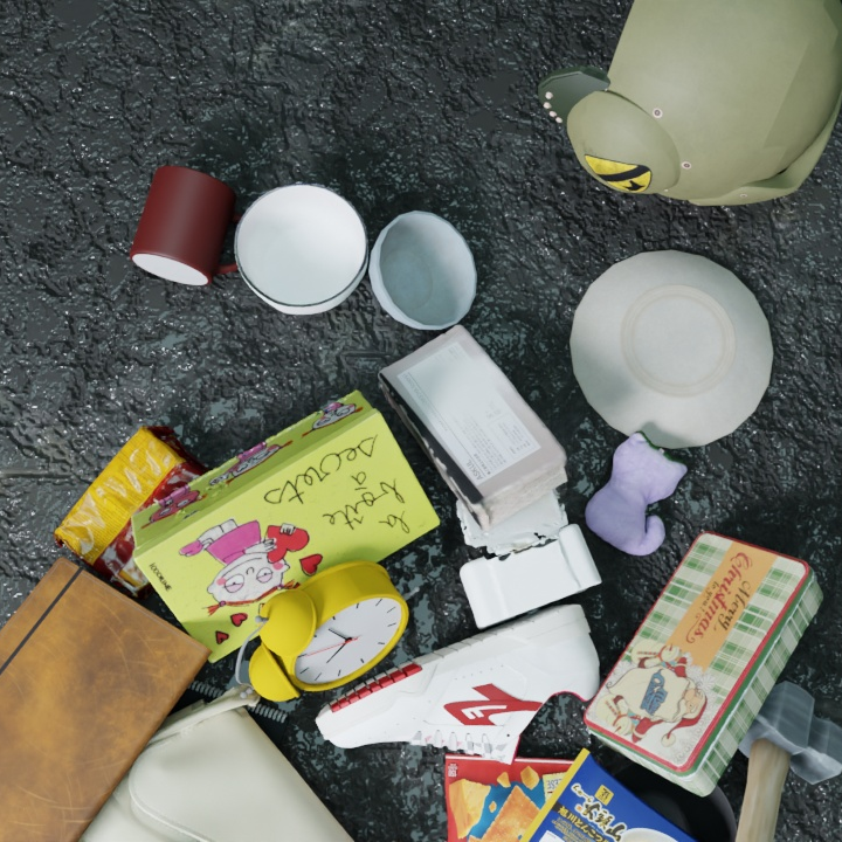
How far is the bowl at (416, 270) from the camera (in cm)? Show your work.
Opposite edges: (422, 211), (422, 330)
Real span ≈ 10.7 cm
Apparent span = 330 - 211 = 119 px
Focal length ≈ 1070 px
Distance = focal length × real span / apparent span = 1070 × 10.7 / 119 = 96.2 cm
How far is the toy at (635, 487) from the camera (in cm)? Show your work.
Opposite edges: (661, 451), (611, 546)
Real span ≈ 9.5 cm
Apparent span = √((661 - 611)² + (546 - 451)²) = 107 px
Distance = focal length × real span / apparent span = 1070 × 9.5 / 107 = 95.0 cm
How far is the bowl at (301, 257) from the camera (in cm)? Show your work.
Opposite edges: (233, 250), (368, 250)
Real span ≈ 12.0 cm
Apparent span = 368 - 233 = 135 px
Distance = focal length × real span / apparent span = 1070 × 12.0 / 135 = 95.1 cm
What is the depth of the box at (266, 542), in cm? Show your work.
Opposite edges: (159, 597), (402, 451)
Real span ≈ 23.2 cm
Apparent span = √((402 - 159)² + (597 - 451)²) = 283 px
Distance = focal length × real span / apparent span = 1070 × 23.2 / 283 = 87.7 cm
